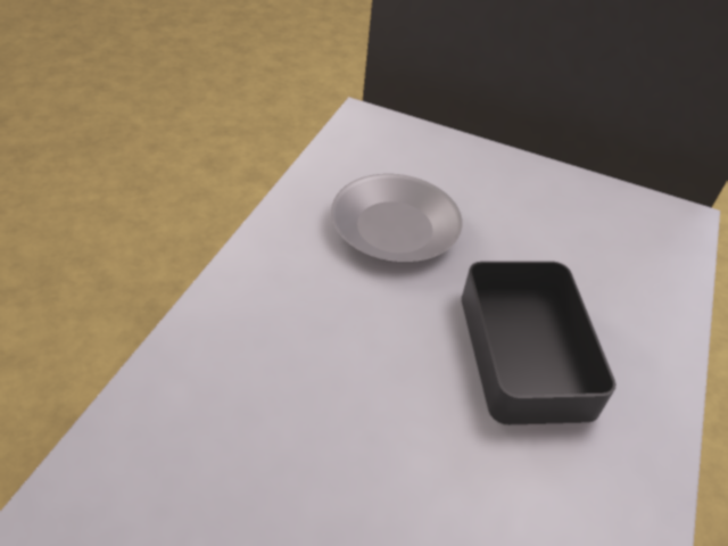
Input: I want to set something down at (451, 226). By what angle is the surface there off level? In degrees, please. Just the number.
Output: 31
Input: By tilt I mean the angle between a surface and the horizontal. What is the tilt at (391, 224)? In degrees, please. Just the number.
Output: 0
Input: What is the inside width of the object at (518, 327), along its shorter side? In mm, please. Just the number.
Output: 126
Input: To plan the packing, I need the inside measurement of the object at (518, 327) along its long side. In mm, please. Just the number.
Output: 198
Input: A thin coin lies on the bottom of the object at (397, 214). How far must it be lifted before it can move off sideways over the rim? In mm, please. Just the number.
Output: 22
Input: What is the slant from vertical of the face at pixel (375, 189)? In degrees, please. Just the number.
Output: 59
